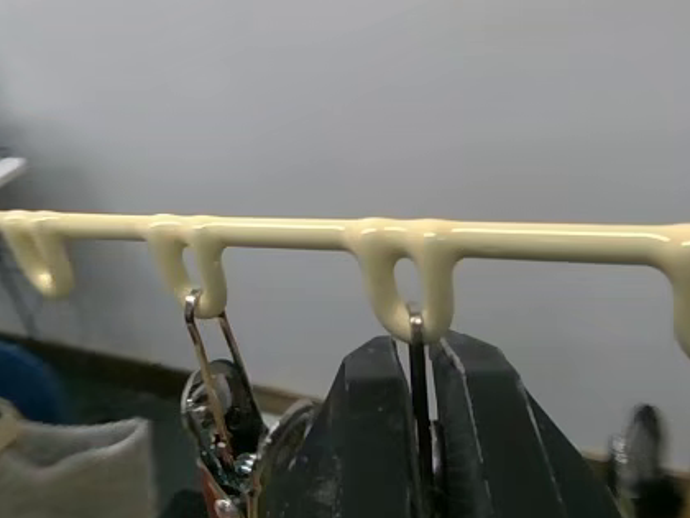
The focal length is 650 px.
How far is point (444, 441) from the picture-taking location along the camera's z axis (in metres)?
0.081

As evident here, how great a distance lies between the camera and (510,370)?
81 millimetres

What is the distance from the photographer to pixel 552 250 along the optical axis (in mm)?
95

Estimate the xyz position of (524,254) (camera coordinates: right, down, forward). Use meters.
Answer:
(0.027, -0.001, 0.096)

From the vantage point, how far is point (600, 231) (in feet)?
0.302

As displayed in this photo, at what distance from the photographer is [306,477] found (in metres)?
0.069

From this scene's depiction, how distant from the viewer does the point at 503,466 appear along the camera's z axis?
0.066m

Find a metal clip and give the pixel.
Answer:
(418, 385)

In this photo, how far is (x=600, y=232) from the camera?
92mm

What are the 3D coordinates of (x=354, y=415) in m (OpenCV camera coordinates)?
(0.001, 0.018, 0.074)

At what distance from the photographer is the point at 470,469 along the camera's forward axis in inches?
2.69
